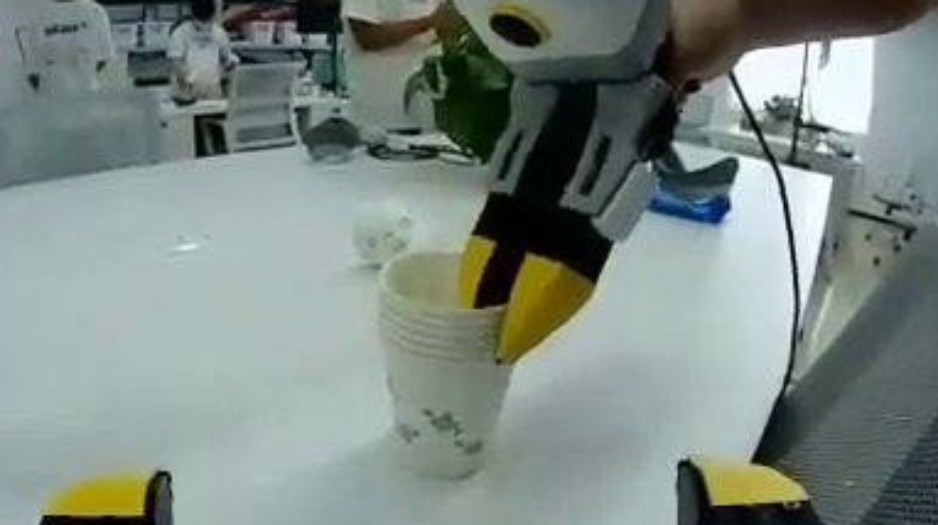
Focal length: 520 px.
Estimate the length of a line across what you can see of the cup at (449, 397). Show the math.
Real span: about 12.1 cm
Edge pixels: (435, 253), (457, 476)
Span in pixels = sqrt((457 - 435)^2 + (476 - 253)^2) = 224 px
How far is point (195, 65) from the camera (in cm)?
369.1
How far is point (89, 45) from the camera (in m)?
1.919
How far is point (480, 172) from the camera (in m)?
1.067
